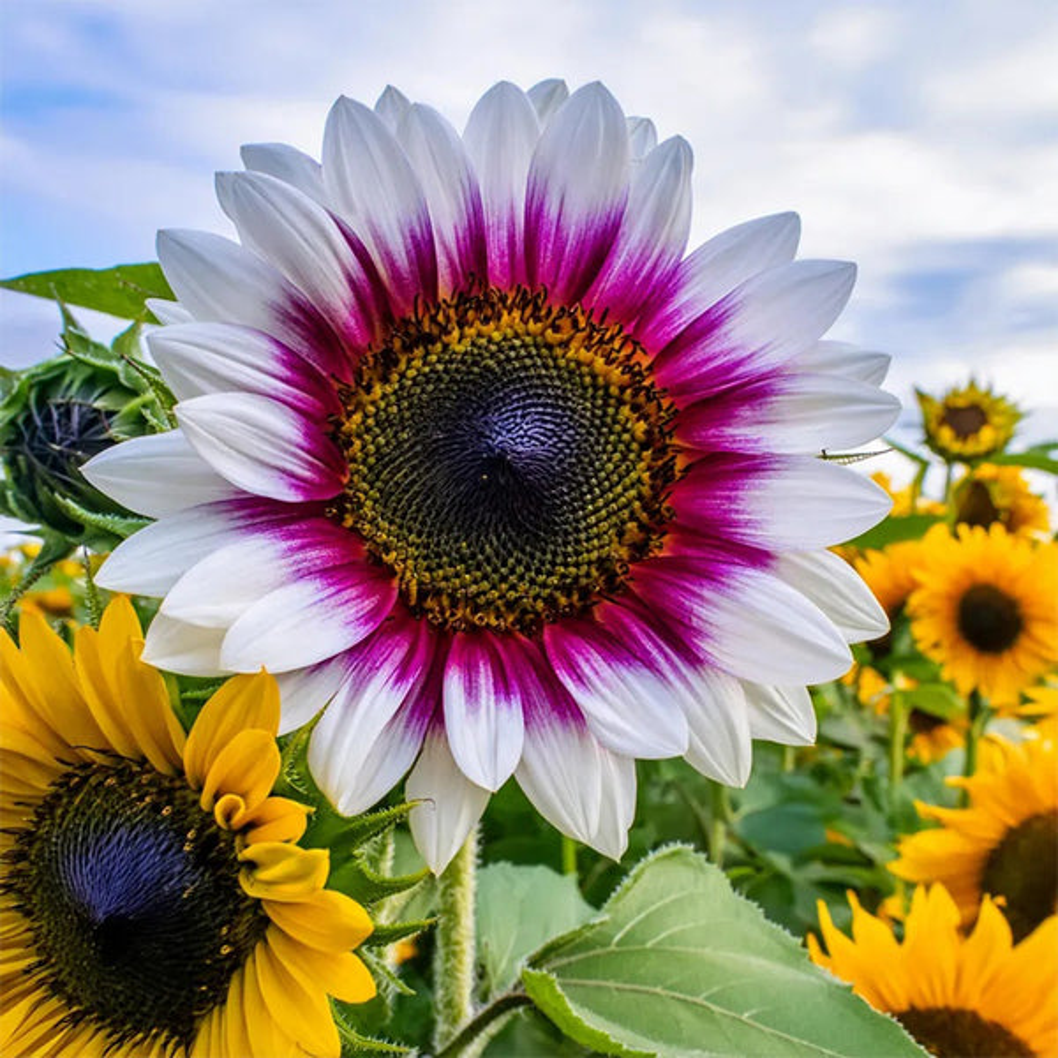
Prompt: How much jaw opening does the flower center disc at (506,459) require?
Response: roughly 8.4 cm

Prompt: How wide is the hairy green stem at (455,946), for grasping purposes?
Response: roughly 1.0 cm

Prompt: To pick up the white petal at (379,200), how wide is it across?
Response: roughly 1.9 cm

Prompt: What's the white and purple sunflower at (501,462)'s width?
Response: roughly 18.8 cm

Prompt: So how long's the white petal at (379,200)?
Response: roughly 5.0 cm

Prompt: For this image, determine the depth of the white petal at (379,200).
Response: roughly 48.7 cm

